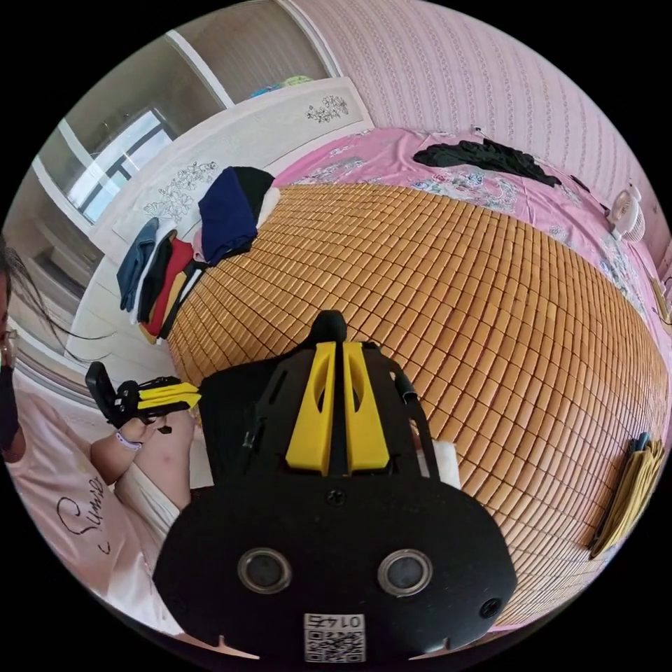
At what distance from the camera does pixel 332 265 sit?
455mm

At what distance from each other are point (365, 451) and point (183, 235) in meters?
1.25

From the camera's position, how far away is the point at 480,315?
307mm

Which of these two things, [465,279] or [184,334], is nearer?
[465,279]

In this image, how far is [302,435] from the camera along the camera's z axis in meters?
0.07

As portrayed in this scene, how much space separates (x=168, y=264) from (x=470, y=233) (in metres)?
0.97

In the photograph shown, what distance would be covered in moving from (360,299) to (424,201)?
1.353 feet

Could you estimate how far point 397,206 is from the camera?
0.49m

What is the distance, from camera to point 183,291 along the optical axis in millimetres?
650

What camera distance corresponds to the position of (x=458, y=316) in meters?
0.32

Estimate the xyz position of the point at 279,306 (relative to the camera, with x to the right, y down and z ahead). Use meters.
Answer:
(-0.139, -0.087, 0.458)

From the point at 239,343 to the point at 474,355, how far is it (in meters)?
0.51

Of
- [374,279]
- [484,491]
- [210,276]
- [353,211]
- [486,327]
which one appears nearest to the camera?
[484,491]

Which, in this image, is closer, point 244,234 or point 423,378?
point 423,378

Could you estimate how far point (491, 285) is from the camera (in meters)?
0.32

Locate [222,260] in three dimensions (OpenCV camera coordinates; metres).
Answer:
(-0.470, -0.339, 0.682)

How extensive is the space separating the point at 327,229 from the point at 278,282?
0.22 meters

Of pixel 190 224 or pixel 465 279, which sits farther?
pixel 190 224

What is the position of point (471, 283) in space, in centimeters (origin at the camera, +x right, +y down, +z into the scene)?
(27.3, -12.0, 33.3)

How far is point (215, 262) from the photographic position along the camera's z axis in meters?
0.66

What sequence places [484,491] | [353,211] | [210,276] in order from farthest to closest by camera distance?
[210,276] > [353,211] > [484,491]

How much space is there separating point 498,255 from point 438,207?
241 millimetres

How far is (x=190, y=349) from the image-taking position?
52.2 cm
